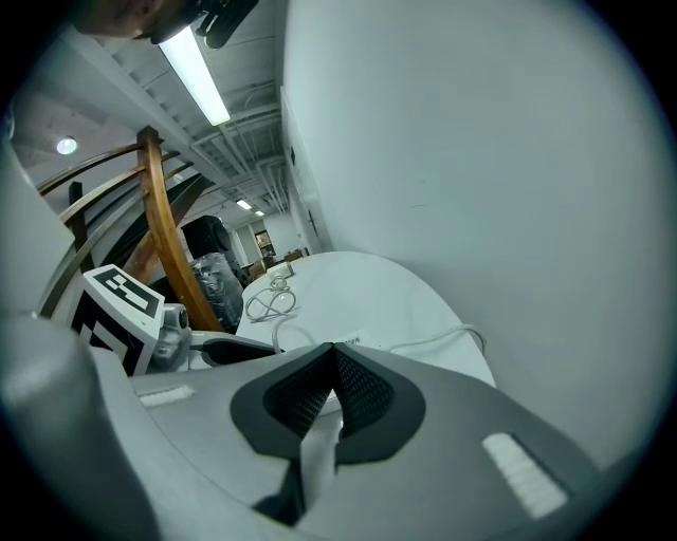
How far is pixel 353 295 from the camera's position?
397 millimetres

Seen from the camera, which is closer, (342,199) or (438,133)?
(438,133)

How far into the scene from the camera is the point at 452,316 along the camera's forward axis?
0.223m

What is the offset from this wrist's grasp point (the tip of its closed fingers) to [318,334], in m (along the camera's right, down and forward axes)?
(-0.025, 0.076, 0.187)

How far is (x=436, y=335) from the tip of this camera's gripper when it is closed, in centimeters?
18.4

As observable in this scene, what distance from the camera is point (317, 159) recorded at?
0.810m

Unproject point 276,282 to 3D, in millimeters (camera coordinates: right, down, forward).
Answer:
(-227, 60, 596)

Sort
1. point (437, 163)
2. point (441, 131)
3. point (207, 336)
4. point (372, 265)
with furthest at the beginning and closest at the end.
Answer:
point (372, 265)
point (437, 163)
point (441, 131)
point (207, 336)

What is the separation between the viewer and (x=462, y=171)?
19.6 centimetres

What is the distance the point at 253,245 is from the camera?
384.0 cm

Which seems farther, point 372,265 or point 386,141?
point 372,265

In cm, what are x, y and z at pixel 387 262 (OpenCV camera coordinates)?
(17.2, -1.5, 51.8)

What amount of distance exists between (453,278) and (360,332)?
23.9 centimetres

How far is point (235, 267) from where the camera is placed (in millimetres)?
2399

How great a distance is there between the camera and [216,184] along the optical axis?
223.9cm

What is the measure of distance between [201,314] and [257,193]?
3168 mm

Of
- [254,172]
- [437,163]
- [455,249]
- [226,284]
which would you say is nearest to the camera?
[437,163]

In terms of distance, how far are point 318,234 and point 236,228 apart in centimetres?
295.8

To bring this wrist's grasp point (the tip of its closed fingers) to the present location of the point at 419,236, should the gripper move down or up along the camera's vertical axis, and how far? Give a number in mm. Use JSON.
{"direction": "up", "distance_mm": 128}

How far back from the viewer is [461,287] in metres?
0.283

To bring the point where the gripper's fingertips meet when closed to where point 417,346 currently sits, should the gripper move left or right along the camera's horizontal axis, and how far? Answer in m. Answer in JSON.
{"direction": "right", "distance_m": 0.123}

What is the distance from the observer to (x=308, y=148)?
88.6 centimetres

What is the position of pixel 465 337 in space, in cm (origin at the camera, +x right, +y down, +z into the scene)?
(18.1, 9.8, 17.8)

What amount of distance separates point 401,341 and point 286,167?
292.0 centimetres

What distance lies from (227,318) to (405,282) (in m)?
1.772

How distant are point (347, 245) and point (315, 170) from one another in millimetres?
533

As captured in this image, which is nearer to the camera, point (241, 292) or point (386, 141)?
point (386, 141)
